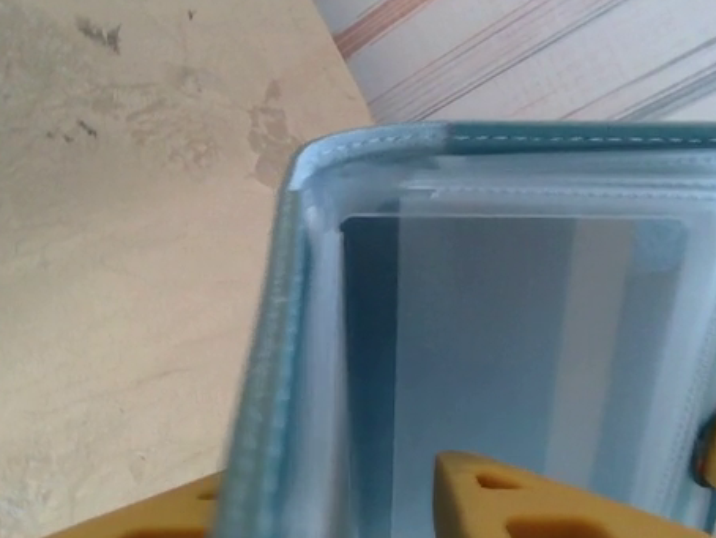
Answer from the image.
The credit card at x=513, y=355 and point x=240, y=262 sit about 302 mm from each other.
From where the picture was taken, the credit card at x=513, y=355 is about 110 mm away.
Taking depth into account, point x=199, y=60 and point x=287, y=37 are 149 mm apart.
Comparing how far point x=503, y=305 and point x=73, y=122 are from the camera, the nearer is point x=503, y=305.
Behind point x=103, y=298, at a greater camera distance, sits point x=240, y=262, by 92 mm.
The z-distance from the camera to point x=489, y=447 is 118 mm.
